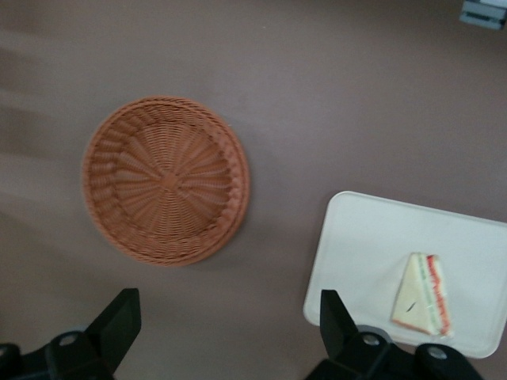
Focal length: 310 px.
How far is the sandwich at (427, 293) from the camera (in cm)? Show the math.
True size ≈ 15.0 cm
Edges: (419, 331), (436, 256)
Apparent size = √((436 - 419)² + (331 - 256)²) = 77 px
Depth = focal length · true size / apparent size = 310 · 15.0 / 77 = 60.4 cm
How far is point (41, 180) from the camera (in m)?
0.589
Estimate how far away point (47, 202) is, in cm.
59.3
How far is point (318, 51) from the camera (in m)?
0.545
